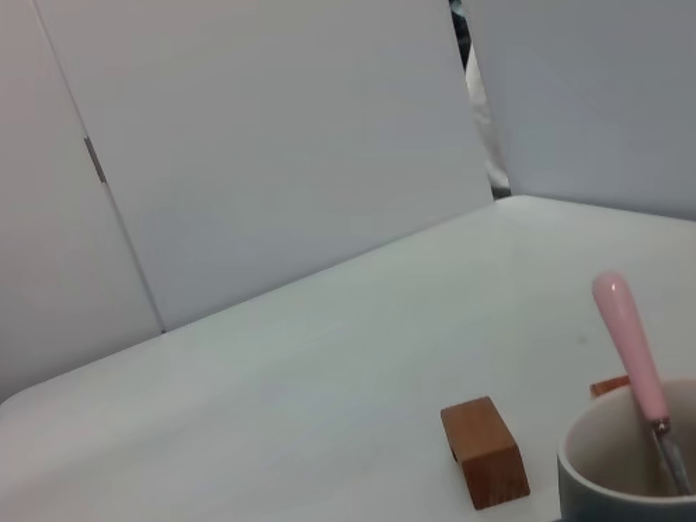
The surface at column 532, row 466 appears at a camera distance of 45.3 centimetres.
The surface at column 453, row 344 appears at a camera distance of 63.4 centimetres.
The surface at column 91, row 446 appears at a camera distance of 64.7 centimetres.
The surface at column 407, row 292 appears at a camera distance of 77.3 centimetres.
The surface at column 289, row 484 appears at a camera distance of 50.8 centimetres.
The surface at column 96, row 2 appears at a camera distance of 80.2 centimetres.
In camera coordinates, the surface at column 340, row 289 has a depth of 83.9 centimetres.
